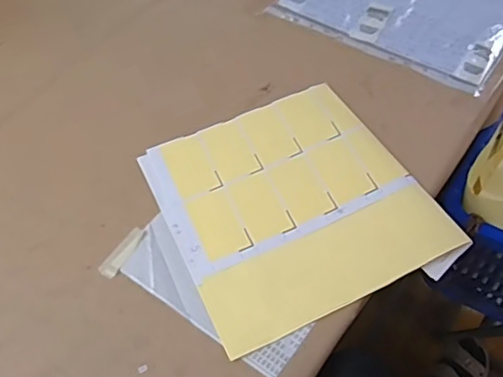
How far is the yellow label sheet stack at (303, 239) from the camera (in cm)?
59.3
